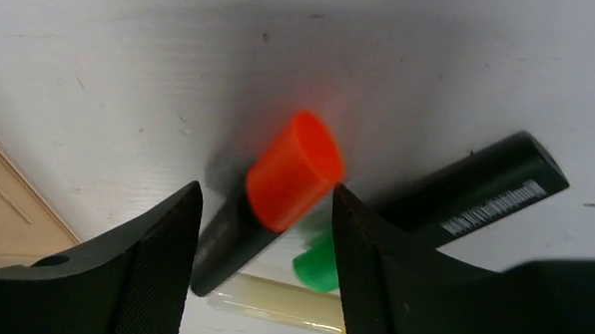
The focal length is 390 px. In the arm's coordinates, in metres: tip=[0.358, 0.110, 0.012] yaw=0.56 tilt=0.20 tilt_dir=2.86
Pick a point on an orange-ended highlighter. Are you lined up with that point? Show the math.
Orange-ended highlighter: at (300, 166)
Where the gripper would land: (266, 190)
Offset right in the image ≈ 0.014 m
Offset up in the image ≈ 0.033 m
Image right, in the arm's axes = (cos(yaw), sin(yaw)) = (cos(0.56), sin(0.56)) = (0.847, 0.531)
Image up, in the arm's axes = (-sin(yaw), cos(yaw)) = (-0.531, 0.847)
Move = offset right * image right + offset up * image up = 0.014 * (0.847, 0.531) + 0.033 * (-0.531, 0.847) = (-0.006, 0.035) m
New position = tip + move = (0.358, 0.110) + (-0.006, 0.035) = (0.352, 0.145) m
Distance to move = sqrt((-0.006)^2 + 0.035^2) = 0.036 m
Lined up (within 0.02 m)? 0.036 >= 0.02, so no
